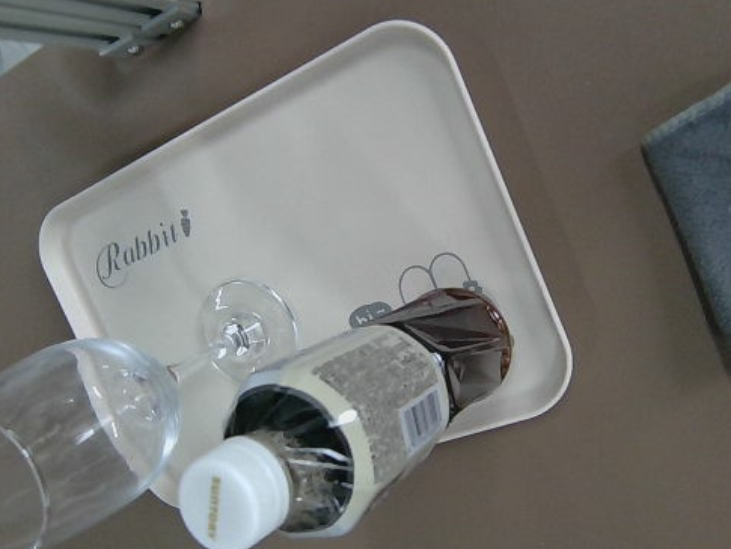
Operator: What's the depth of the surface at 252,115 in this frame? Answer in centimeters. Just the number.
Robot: 40.5
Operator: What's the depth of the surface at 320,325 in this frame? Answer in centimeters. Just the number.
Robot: 42.1
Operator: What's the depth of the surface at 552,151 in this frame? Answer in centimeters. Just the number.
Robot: 35.2
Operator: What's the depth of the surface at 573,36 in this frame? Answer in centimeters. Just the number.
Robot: 33.7
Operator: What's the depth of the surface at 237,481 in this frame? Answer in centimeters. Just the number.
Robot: 15.9
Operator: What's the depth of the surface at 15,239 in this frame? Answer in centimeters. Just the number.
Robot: 49.4
